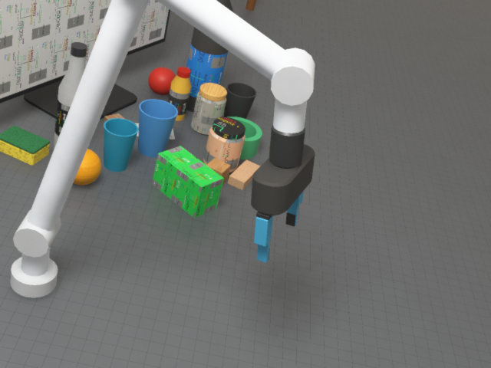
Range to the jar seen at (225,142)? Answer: 4.8 feet
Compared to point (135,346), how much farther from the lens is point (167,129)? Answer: 1.3 feet
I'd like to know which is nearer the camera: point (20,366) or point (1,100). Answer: Point (20,366)
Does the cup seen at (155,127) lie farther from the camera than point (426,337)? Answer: Yes
